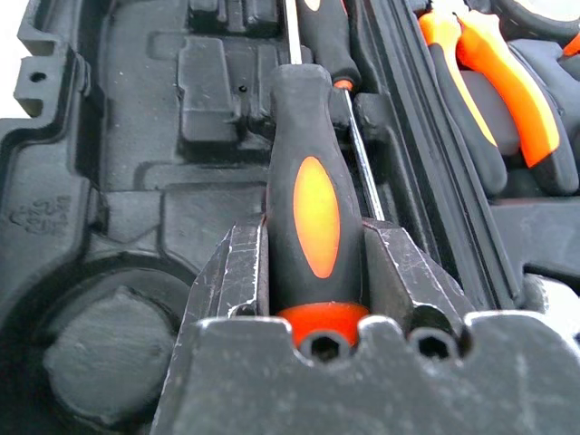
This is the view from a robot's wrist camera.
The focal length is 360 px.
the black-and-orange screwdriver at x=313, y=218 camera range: 8.6cm.
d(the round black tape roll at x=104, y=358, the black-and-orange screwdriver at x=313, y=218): 7.0cm.
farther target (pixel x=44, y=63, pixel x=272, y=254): Pixel x=44, y=63.
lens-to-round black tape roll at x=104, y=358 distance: 9.8cm.
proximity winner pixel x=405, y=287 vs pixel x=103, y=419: Pixel x=405, y=287.
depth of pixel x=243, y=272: 6.9cm.
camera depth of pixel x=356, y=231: 8.7cm.
